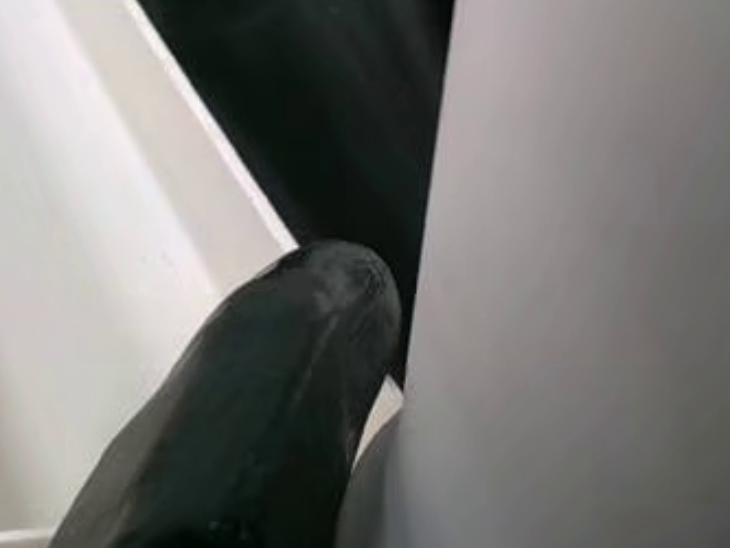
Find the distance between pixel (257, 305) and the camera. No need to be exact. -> Approximately 7 cm.
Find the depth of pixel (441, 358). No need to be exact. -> Approximately 6 cm.
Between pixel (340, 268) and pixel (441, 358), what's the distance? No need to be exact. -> Approximately 2 cm.
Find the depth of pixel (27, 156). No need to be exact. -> Approximately 19 cm.
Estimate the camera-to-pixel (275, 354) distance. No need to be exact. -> Approximately 7 cm.
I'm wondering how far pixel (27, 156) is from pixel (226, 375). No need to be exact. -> Approximately 14 cm.
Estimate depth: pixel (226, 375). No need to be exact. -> Approximately 7 cm.
